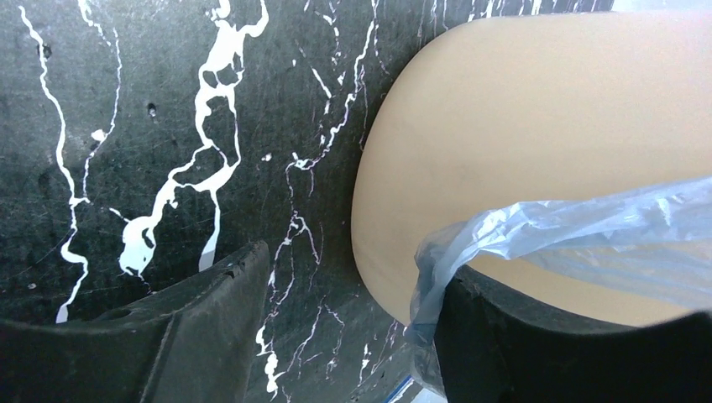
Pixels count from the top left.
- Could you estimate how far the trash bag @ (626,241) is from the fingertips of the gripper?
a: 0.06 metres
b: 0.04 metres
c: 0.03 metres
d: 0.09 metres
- d
